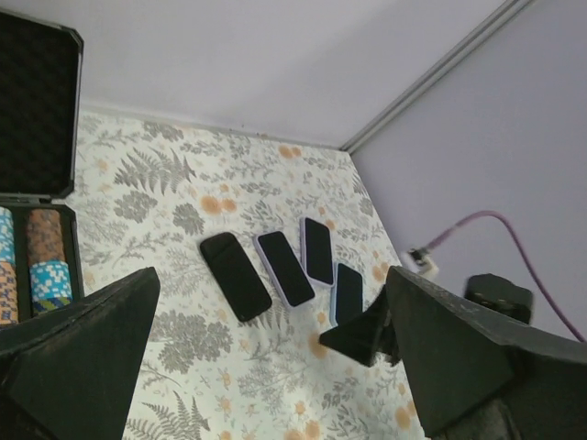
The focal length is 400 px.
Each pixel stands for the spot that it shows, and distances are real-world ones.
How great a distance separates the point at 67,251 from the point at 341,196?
2.167 feet

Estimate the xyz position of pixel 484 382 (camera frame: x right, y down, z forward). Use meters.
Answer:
(0.038, 0.033, 0.080)

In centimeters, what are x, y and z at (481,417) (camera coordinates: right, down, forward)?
(3.8, 4.0, 8.1)

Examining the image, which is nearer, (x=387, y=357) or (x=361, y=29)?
(x=387, y=357)

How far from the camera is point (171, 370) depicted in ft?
1.71

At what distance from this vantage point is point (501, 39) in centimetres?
85.5

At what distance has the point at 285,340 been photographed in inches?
26.09

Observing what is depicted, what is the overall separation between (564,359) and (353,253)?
0.85 m

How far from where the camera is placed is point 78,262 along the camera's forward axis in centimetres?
46.4

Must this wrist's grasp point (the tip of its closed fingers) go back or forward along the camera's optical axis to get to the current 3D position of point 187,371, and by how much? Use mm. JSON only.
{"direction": "forward", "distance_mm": 383}

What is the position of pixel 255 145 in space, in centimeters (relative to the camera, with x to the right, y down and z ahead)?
(-8.6, -16.6, 87.6)

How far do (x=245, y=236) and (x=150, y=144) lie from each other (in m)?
0.24

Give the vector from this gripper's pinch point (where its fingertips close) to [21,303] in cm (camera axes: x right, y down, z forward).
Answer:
(-27.9, 6.9, 25.1)

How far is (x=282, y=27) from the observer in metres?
0.67

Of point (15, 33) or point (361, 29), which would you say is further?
point (361, 29)

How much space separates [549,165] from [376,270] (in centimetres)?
40.5

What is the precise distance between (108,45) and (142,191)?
0.22 meters

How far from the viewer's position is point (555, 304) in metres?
0.79

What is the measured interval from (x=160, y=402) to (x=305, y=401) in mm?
240

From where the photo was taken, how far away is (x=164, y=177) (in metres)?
0.68

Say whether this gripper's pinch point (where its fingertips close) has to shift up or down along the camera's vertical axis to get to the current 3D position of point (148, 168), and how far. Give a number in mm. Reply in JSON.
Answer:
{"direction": "up", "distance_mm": 109}

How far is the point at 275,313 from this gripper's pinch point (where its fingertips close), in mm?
548

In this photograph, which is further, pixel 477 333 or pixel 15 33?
pixel 15 33

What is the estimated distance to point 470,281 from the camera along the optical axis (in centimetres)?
45.3

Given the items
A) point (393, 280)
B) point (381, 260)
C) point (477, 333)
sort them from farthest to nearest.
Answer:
point (381, 260), point (393, 280), point (477, 333)

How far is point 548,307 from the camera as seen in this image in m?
0.80

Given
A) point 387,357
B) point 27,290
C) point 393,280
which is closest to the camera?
point 393,280
